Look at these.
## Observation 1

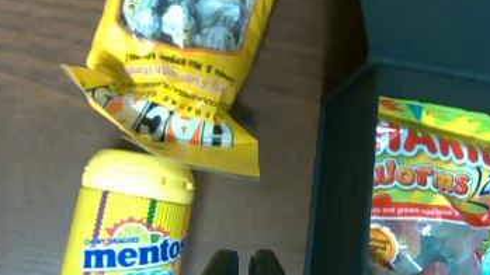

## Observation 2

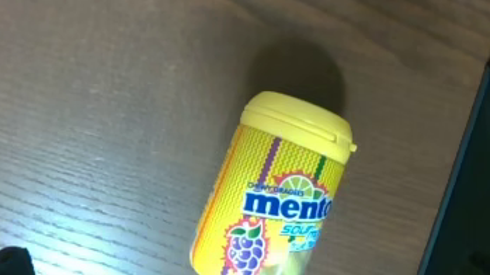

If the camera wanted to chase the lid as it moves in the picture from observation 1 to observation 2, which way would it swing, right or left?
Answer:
right
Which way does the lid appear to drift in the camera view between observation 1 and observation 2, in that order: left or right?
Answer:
right
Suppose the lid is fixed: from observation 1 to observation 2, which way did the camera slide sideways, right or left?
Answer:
left
